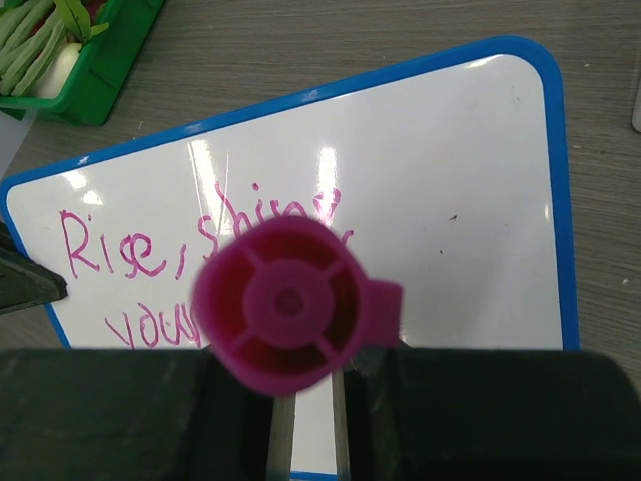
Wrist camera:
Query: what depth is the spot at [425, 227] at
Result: Looks like 160 millimetres.
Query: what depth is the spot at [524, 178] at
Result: Looks like 142 millimetres.
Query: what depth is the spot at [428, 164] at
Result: Looks like 152 millimetres.
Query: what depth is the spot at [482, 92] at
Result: Looks like 138 millimetres.
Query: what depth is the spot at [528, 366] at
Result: Looks like 33 millimetres.
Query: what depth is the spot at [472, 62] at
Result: Looks like 137 millimetres.
